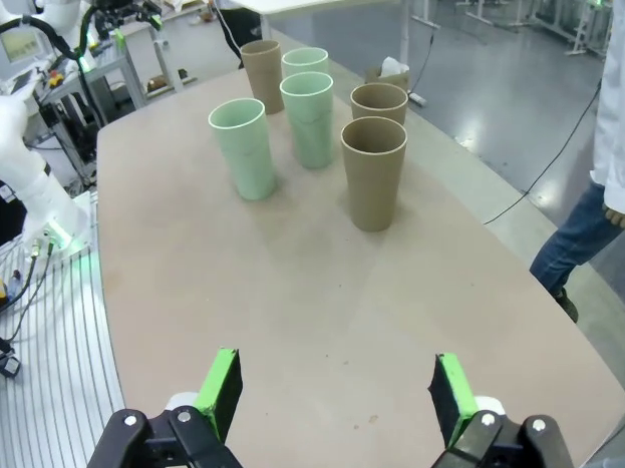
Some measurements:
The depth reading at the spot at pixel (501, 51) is 3.08m.
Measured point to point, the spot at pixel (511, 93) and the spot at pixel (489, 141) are 0.84m apart.
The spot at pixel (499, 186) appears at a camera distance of 1.82m.
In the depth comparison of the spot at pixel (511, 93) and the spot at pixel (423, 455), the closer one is the spot at pixel (423, 455).
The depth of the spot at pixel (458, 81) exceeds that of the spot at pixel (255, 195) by 2.02m.
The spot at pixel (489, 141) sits 2.09m from the camera.
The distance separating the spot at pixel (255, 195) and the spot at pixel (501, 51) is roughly 3.72m.
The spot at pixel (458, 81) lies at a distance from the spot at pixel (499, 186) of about 1.31m.
